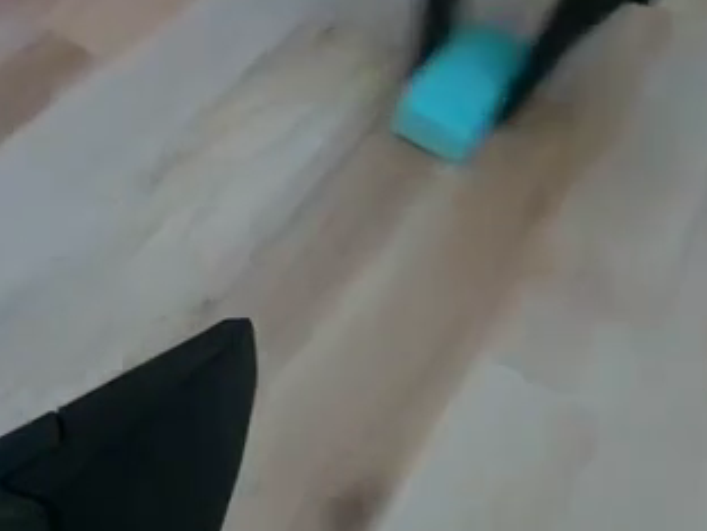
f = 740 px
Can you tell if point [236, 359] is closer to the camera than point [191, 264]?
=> Yep
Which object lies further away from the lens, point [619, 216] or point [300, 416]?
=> Between point [300, 416] and point [619, 216], the one that lies farther from the camera is point [619, 216].
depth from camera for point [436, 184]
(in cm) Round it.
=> The distance from the camera to point [436, 184] is 27 cm.
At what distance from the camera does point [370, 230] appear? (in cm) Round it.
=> From the lens, point [370, 230] is about 26 cm away.
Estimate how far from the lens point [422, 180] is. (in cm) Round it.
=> Looking through the camera, point [422, 180] is about 27 cm away.
